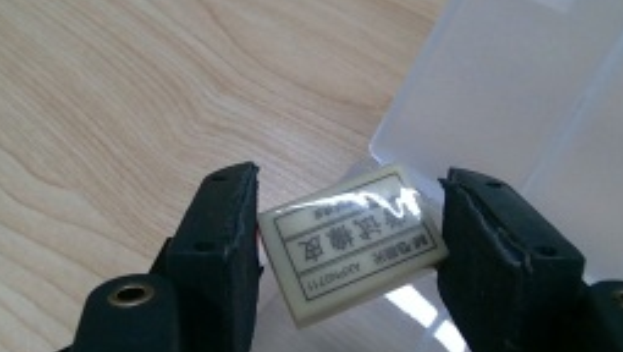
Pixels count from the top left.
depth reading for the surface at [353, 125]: 0.19 m
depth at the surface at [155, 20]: 0.22 m
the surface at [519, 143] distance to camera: 0.14 m
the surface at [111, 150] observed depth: 0.18 m
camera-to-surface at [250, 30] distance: 0.21 m
